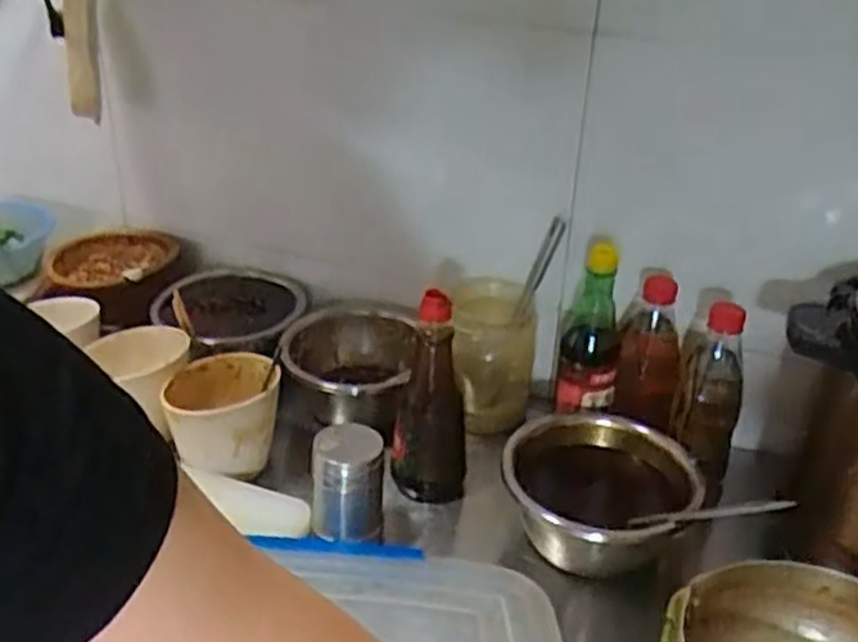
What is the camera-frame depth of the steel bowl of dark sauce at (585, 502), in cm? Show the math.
Opposite edges: (501, 480), (704, 480)
True span across the line of sight ≈ 18.4 cm
Span in the image = 704 - 501 = 203 px
Focal length ≈ 860 px
Depth = focal length × true span / span in the image = 860 × 18.4 / 203 = 78.0 cm
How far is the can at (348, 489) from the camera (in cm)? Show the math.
Opposite edges: (347, 422), (347, 541)
True span across the line of sight ≈ 10.5 cm
Span in the image = 541 - 422 = 119 px
Depth = focal length × true span / span in the image = 860 × 10.5 / 119 = 75.9 cm
